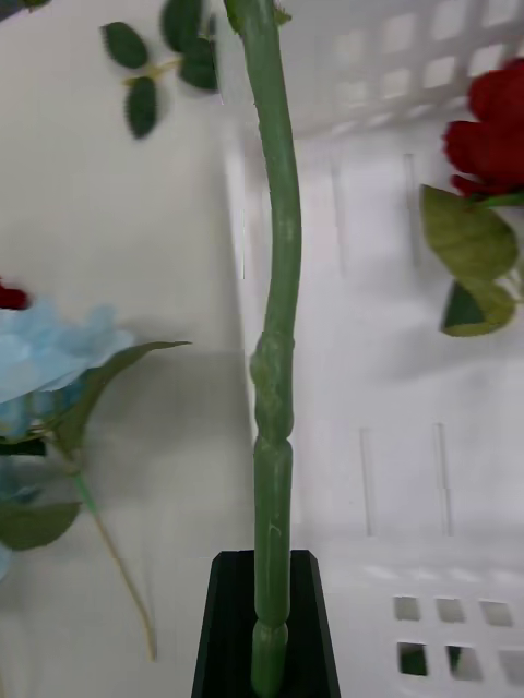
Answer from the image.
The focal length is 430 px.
Input: Does point 194,168 fall at a range of less than 200 mm from the camera? (yes/no)
Output: No
Input: Which one is closer to the lens, point 131,408 or point 343,203, in this image?
Output: Point 343,203
Input: Measure the straight-line distance from point 124,503 to point 194,168. Give it in millimetres.
Output: 274 mm
Input: Which is the more faraway one, point 59,235 or point 335,144?
Output: Point 59,235
Input: how far is point 54,488 from point 131,408 in real life
Give it in millimetres.
Output: 106 mm
Input: how far away is point 124,503 from the camera in this shot
Give it in millimetres.
Output: 351 mm
Input: What's the length of the vector from point 343,203 to point 335,144 in millimetres?
Output: 42 mm
Input: What is the depth value of point 54,488 in millimetres?
Output: 369 mm
